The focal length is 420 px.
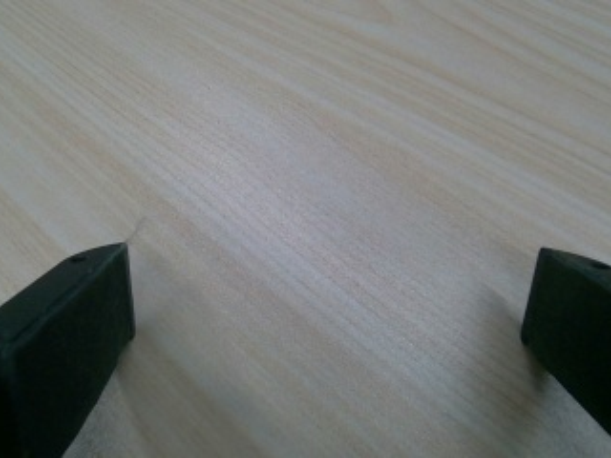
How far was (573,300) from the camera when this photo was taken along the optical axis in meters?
0.075

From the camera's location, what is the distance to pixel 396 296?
0.104 meters

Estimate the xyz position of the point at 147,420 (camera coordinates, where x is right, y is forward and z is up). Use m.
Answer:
(-0.035, 0.089, -0.042)

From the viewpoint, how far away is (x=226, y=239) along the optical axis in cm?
10.9

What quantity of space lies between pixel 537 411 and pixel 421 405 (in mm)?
26

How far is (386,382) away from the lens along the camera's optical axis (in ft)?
0.311

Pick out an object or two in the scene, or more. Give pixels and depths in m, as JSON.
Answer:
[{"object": "pale wood-grain table", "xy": [312, 144], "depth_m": 0.125}]

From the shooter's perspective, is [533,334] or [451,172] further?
[451,172]

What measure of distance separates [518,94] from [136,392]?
0.464 feet

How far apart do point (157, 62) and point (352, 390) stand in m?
0.120

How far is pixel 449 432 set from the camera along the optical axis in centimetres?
9.1

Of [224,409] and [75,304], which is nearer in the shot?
[75,304]

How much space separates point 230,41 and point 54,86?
2.38 inches

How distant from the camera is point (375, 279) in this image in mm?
106

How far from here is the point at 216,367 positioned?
95mm

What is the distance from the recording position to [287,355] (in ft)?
0.317

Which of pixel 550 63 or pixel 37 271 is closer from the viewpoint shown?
pixel 37 271

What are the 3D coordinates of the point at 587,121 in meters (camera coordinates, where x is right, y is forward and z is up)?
(0.087, 0.133, 0.034)
